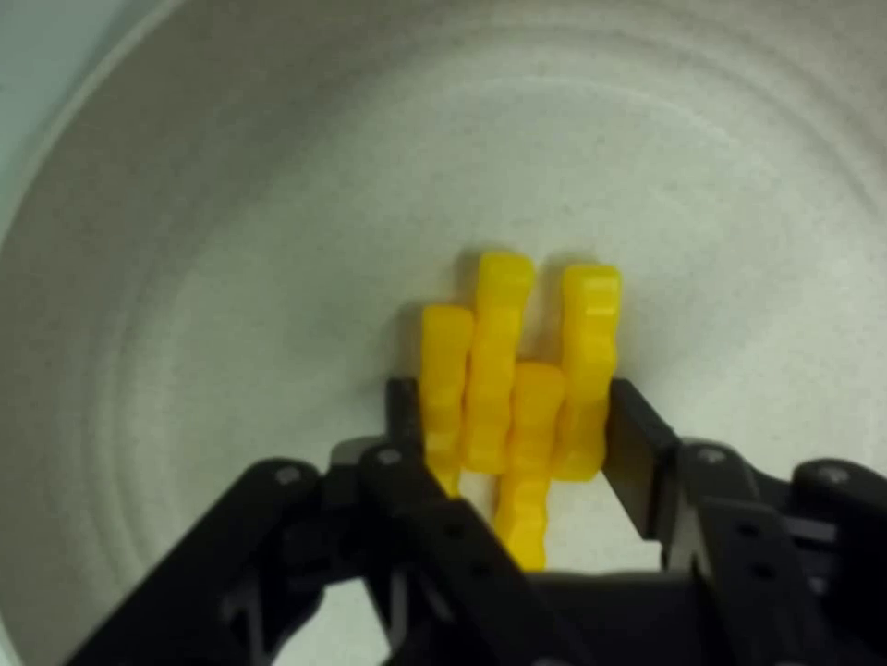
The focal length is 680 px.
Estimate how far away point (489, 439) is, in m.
0.164
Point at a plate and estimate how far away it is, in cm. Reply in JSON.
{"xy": [303, 214], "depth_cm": 16.0}
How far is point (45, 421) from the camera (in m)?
0.162
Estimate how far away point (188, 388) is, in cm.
17.1
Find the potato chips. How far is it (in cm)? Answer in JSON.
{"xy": [496, 370], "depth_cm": 16.1}
